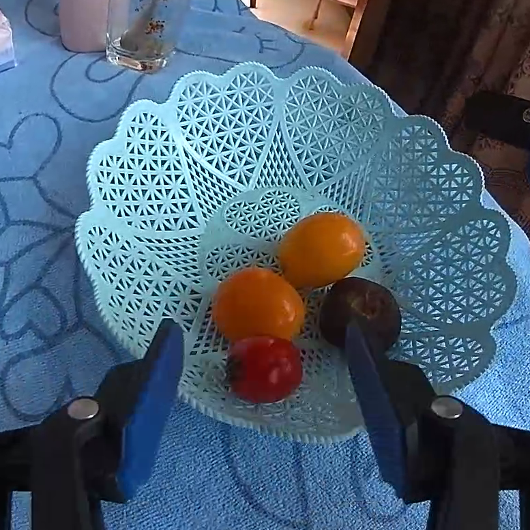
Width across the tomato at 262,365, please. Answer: Approx. 2.8 cm
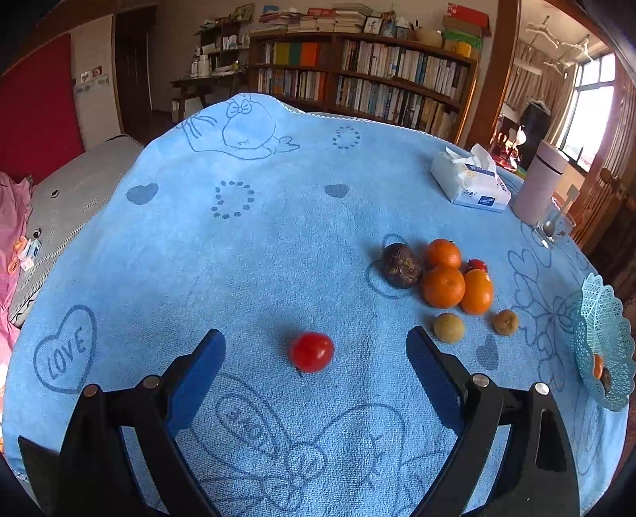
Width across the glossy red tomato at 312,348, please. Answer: Approx. 2.6 cm
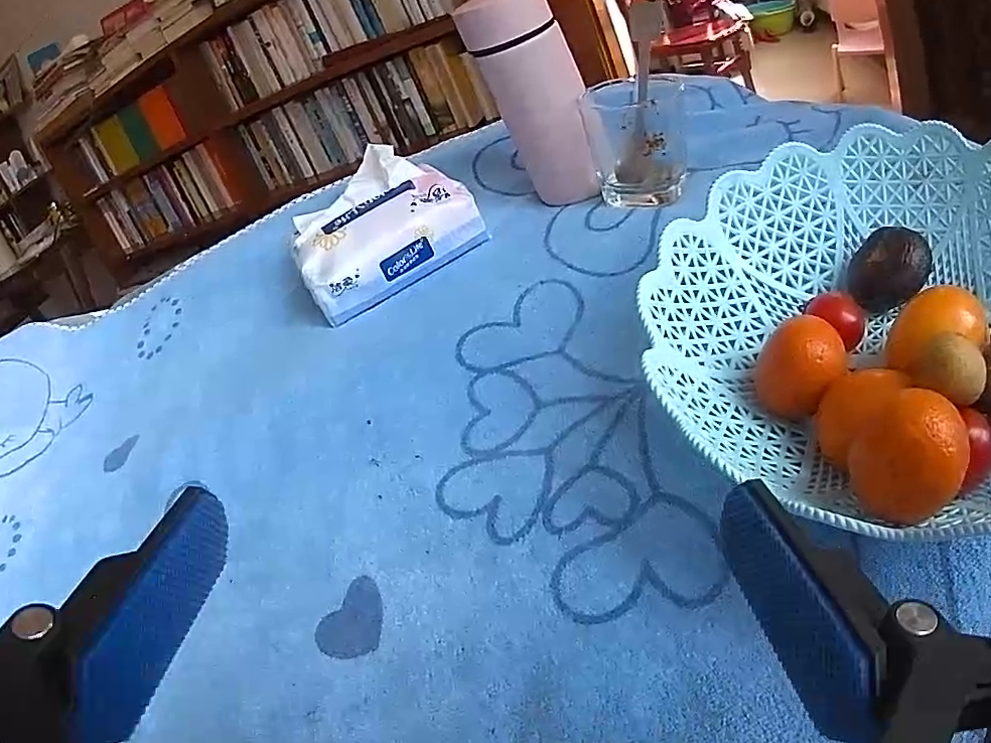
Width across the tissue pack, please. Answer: Approx. 12.2 cm
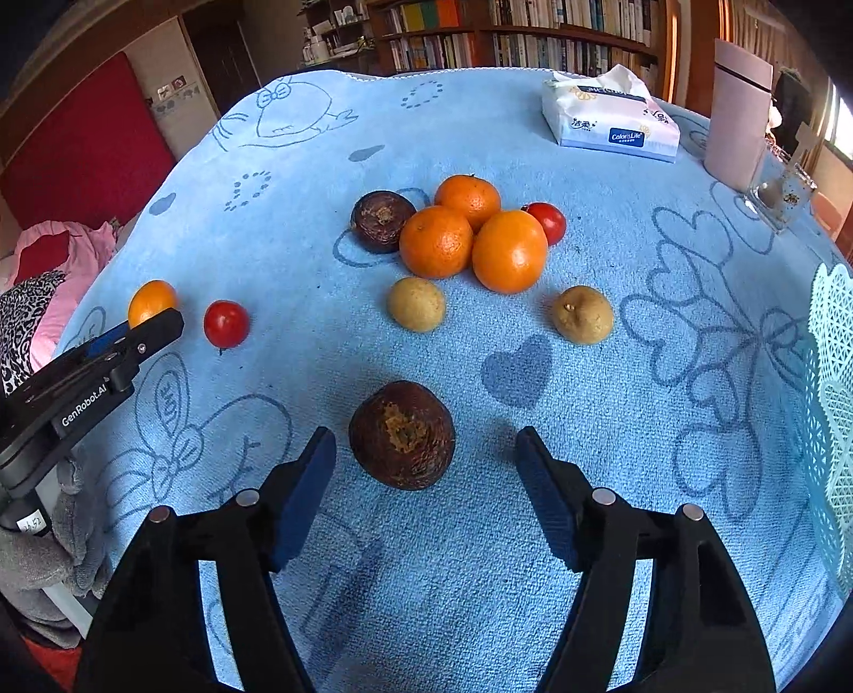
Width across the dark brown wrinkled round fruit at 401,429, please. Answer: Approx. 3.9 cm
